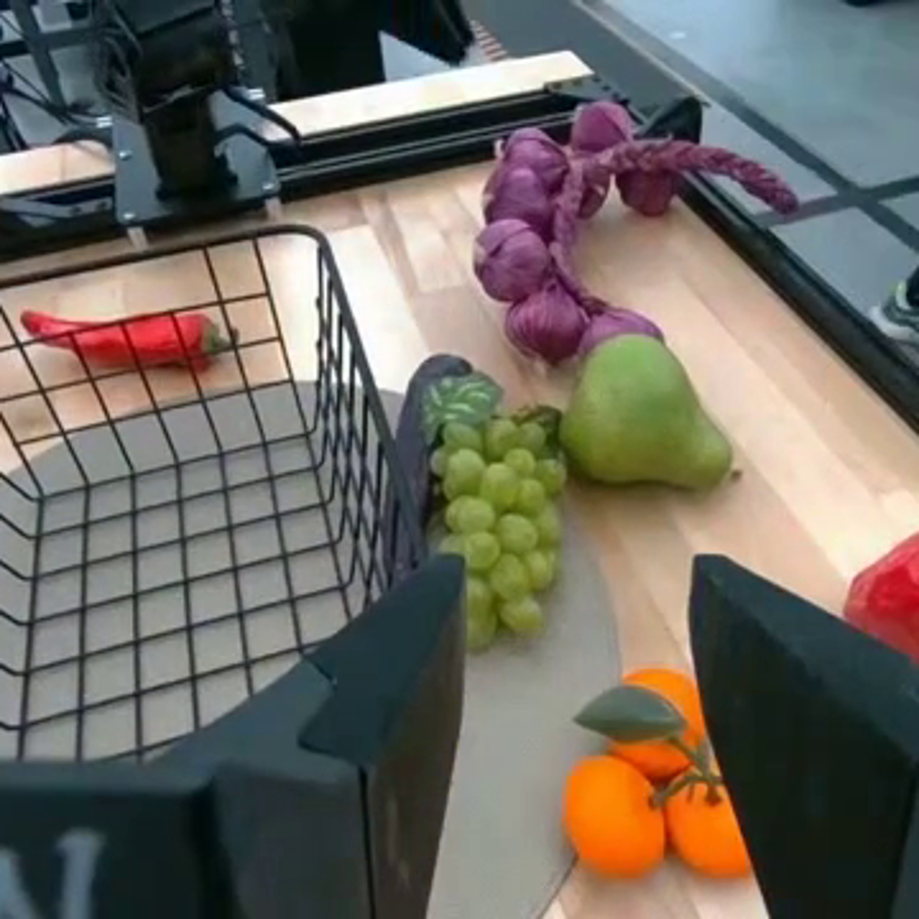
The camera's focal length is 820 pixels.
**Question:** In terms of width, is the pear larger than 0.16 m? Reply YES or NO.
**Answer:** NO.

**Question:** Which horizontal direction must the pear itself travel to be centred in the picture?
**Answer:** left

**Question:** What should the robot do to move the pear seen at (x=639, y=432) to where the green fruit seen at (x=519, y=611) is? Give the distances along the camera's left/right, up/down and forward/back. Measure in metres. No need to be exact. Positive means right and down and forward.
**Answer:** [-0.06, +0.08, -0.04]

